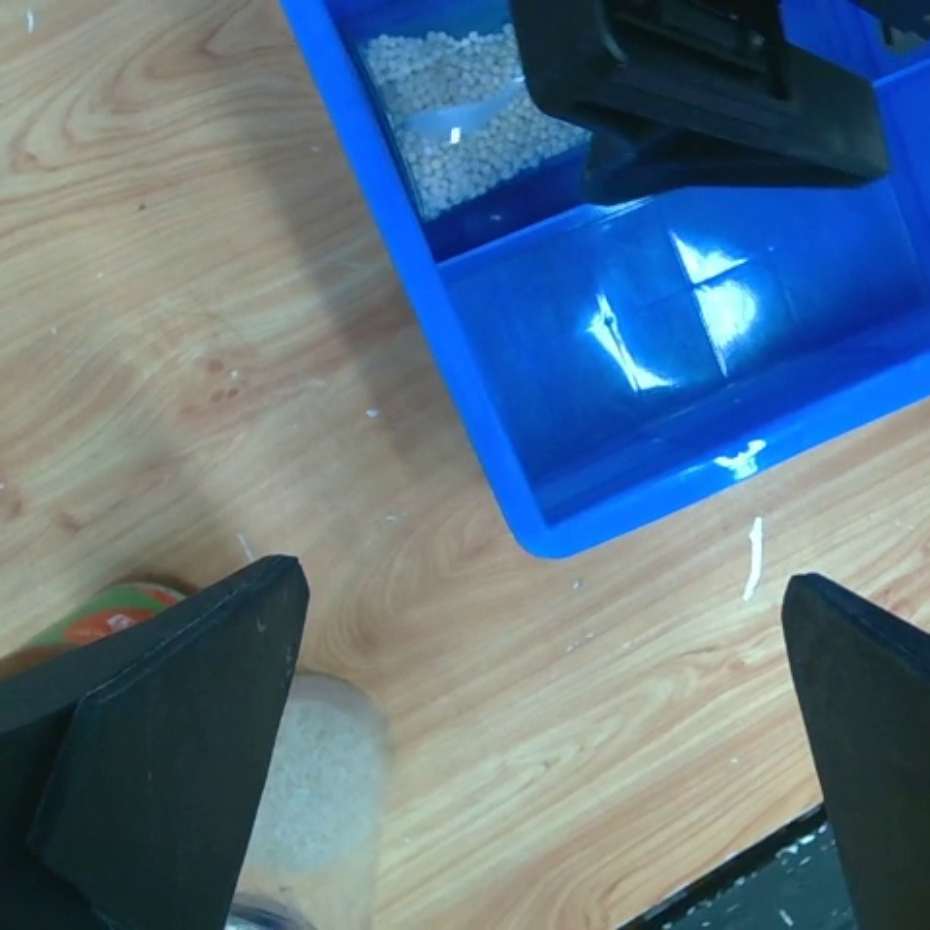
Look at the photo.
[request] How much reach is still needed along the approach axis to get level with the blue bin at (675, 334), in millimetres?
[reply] 165
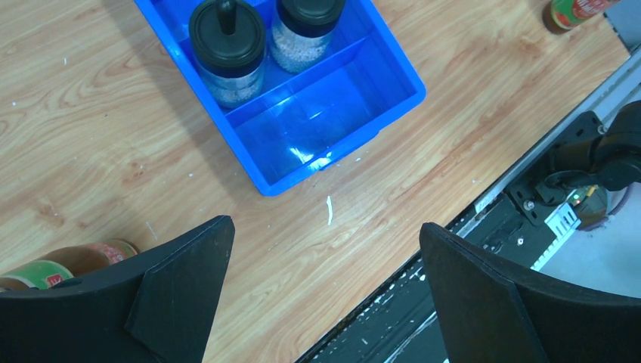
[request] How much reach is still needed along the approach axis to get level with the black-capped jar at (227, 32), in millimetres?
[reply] 175
